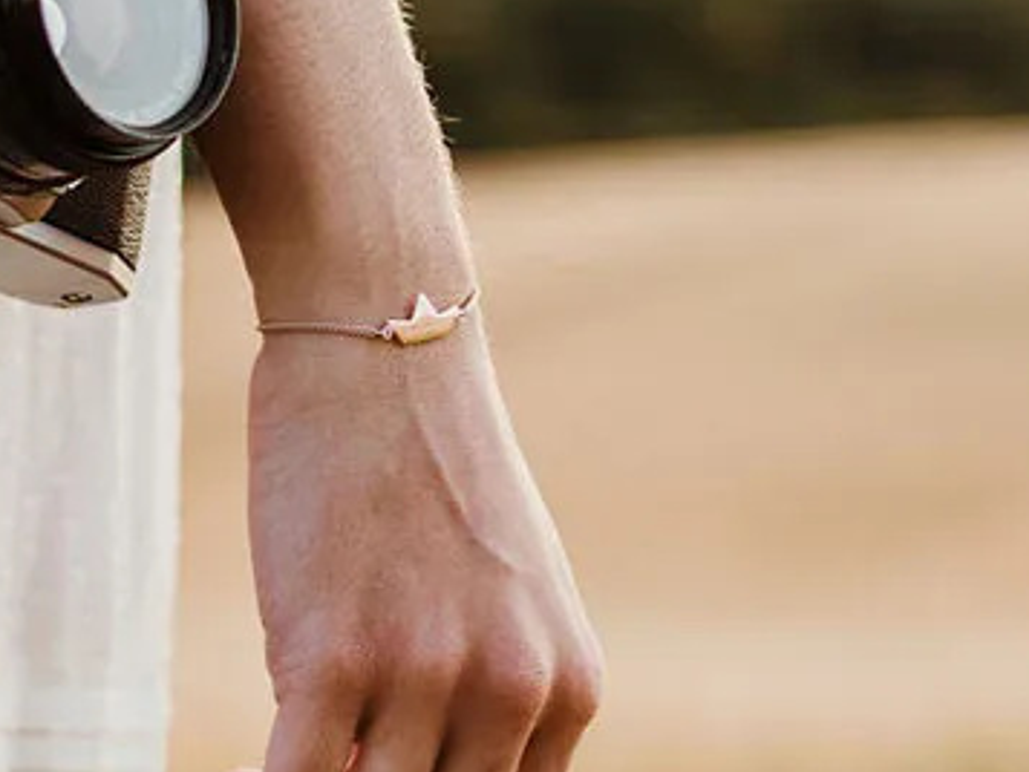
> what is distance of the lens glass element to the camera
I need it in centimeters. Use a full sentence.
The camera is separated from the lens glass element by 93.8cm.
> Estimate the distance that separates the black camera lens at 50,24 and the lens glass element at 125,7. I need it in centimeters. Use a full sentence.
As the crow flies, the black camera lens at 50,24 to the lens glass element at 125,7 is 2.0cm.
